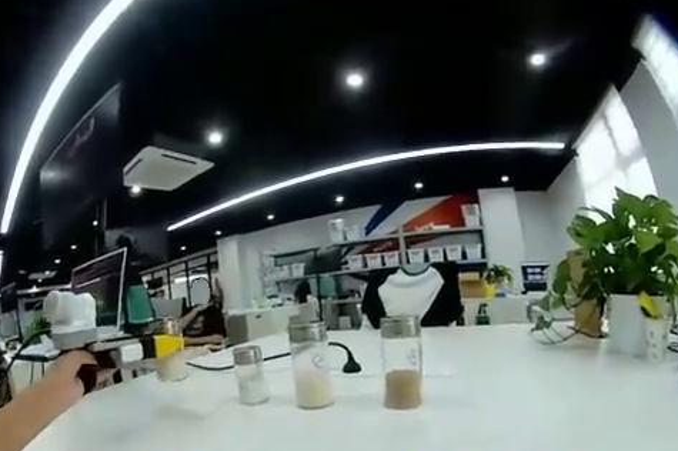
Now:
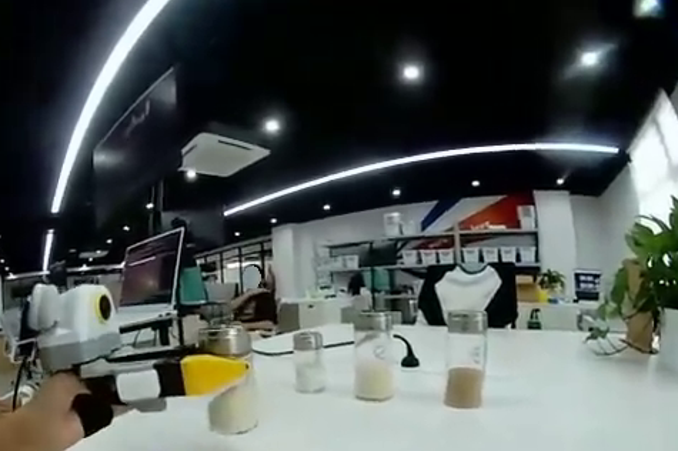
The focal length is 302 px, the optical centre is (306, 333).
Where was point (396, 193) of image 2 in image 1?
[339, 199]
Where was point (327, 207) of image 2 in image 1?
[271, 217]
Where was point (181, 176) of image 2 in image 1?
[126, 192]
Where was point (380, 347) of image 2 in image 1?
[317, 356]
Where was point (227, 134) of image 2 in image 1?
[171, 148]
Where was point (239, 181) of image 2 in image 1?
[183, 195]
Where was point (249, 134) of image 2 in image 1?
[192, 147]
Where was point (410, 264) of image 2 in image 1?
[355, 269]
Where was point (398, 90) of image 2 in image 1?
[342, 97]
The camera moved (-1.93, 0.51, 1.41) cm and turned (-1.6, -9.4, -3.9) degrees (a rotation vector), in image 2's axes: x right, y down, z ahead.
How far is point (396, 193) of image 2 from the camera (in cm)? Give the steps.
Match in image 1: (339, 199)
Lens distortion: too large to triangulate
Estimated depth ≈ 489.1 cm
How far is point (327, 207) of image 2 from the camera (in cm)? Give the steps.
Match in image 1: (271, 217)
Lens distortion: too large to triangulate
Estimated depth ≈ 560.9 cm
